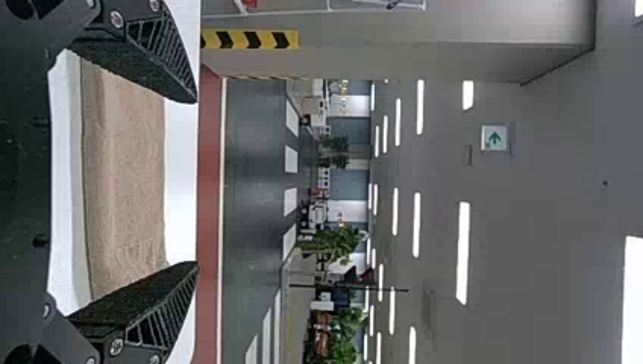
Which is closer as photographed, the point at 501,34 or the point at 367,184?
the point at 501,34

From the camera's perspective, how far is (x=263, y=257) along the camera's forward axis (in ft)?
16.503

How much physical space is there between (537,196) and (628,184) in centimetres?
84.4

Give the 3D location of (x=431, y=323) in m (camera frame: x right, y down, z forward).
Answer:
(1.754, 2.393, 5.470)

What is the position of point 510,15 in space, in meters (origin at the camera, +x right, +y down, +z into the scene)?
(1.180, -1.057, 2.093)

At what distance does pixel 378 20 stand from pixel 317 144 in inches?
352.06

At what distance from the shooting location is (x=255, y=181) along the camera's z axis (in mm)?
4477

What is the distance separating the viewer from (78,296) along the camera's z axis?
37.5cm

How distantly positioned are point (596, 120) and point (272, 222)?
463.6 cm

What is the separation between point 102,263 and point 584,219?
264.4cm

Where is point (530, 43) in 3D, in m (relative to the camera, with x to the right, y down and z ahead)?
(1.310, -0.884, 2.099)

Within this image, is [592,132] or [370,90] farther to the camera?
[370,90]

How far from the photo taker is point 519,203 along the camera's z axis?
2932mm

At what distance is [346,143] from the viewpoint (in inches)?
431.57

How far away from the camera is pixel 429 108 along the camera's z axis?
5.959 metres

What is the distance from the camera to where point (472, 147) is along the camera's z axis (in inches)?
156.69

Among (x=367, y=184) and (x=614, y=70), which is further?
(x=367, y=184)

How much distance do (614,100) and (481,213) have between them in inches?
76.72

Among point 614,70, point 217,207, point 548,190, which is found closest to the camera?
point 614,70

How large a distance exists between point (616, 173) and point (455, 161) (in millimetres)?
2679

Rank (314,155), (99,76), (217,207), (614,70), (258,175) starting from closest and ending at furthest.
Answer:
(99,76)
(614,70)
(217,207)
(258,175)
(314,155)

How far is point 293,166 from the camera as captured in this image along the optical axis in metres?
8.190

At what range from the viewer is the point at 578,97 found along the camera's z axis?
2214 millimetres
